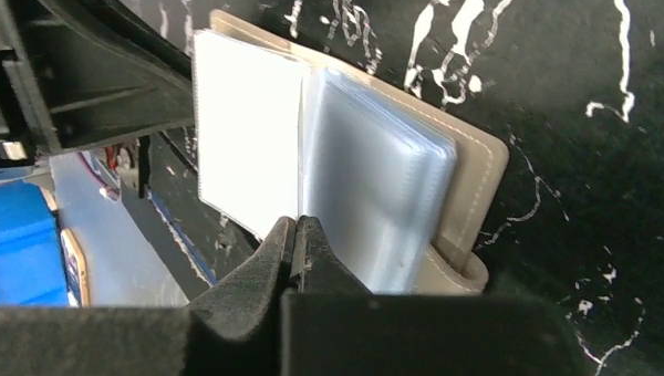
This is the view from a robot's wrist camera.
Of pixel (248, 173) and pixel (8, 221), the more remote from the camera is pixel (8, 221).
Pixel (578, 89) lies at a distance from pixel (471, 238) of about 0.06 m.
From the viewpoint of this photo, pixel (471, 238) is 0.16 m away.
Measured from the camera, pixel (331, 156) is 0.18 m away.
The z-distance from the camera to pixel (578, 89) is 0.13 m.
The camera's distance to pixel (41, 199) comes out to 0.77 m.
From the viewpoint of this photo, pixel (189, 220) is 0.36 m away.
